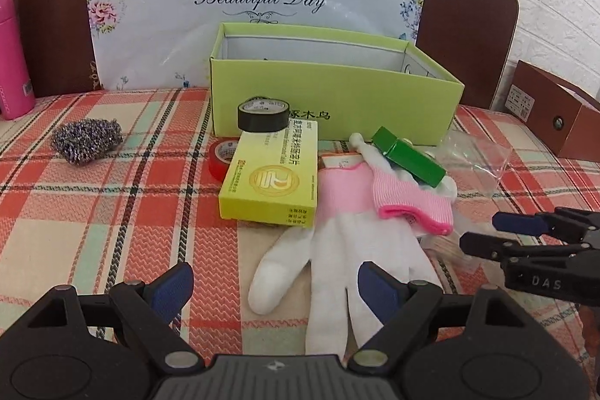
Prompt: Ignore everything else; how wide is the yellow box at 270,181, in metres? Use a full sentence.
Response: The yellow box at 270,181 has a width of 0.064 m.

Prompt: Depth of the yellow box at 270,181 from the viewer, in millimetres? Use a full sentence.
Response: Measured from the camera, the yellow box at 270,181 is 227 mm away.

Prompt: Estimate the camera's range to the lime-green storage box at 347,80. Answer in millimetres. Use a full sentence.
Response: The lime-green storage box at 347,80 has a depth from the camera of 297 mm.

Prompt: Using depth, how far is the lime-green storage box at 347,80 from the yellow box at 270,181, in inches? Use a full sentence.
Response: The segment joining the lime-green storage box at 347,80 and the yellow box at 270,181 has a length of 5.7 in.

